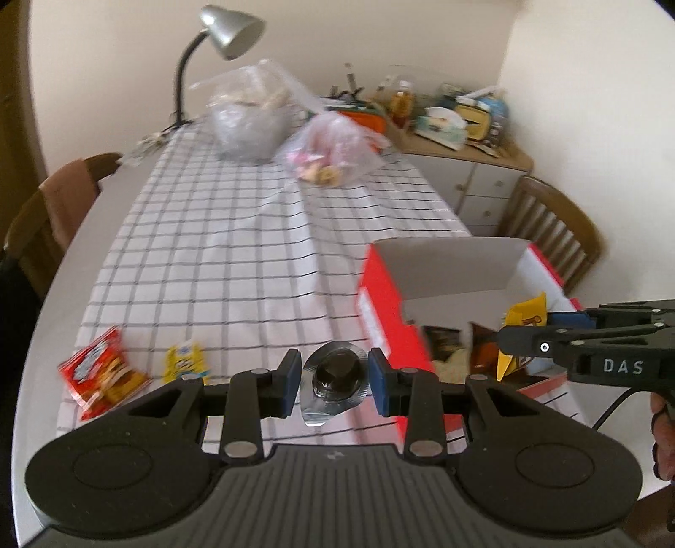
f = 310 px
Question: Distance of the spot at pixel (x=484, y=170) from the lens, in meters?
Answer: 0.964 meters.

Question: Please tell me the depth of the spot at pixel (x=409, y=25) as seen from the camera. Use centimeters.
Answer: 82.6 centimeters.

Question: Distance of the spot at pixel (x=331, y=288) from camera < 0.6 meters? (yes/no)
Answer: Yes.

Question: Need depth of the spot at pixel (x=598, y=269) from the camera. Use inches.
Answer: 30.7 inches.

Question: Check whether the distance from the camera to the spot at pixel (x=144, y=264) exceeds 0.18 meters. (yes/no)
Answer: Yes.

